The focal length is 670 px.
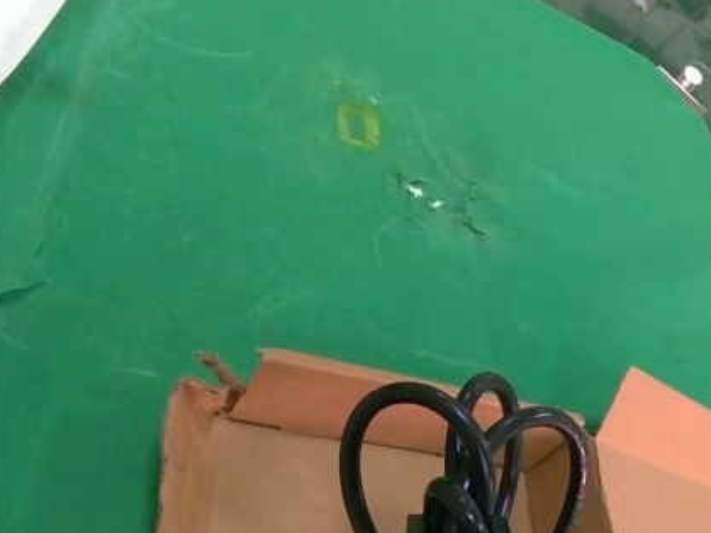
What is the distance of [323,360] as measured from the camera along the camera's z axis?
0.287 metres

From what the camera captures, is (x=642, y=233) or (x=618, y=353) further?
(x=642, y=233)

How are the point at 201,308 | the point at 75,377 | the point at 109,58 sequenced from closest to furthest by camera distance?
the point at 75,377 < the point at 201,308 < the point at 109,58

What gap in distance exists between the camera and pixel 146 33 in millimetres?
424

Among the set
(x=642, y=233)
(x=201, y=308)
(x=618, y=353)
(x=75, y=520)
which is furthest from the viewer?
(x=642, y=233)

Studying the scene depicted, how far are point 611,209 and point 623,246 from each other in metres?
0.040

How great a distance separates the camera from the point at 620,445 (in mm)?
345

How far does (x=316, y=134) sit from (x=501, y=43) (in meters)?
0.274

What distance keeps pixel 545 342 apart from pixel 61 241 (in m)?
0.293

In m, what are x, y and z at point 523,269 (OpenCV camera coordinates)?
(0.119, 0.002, 0.465)

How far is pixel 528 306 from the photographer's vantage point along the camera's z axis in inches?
17.57

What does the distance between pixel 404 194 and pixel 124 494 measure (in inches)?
10.32

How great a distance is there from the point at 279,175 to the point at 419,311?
11.9 centimetres

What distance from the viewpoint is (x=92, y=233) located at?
336 mm

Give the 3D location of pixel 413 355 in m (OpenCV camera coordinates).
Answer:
(0.034, 0.051, 0.381)

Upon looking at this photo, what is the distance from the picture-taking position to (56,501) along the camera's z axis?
0.865 feet

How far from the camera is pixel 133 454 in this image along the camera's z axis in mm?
286

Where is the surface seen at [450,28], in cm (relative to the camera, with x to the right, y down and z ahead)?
(8.6, -21.4, 60.2)

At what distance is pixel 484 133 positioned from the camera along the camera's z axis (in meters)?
0.537

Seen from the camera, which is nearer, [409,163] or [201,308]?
[201,308]

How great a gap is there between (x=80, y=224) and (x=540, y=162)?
36.4 cm

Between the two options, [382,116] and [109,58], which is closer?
[109,58]

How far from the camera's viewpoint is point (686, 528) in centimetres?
36.6
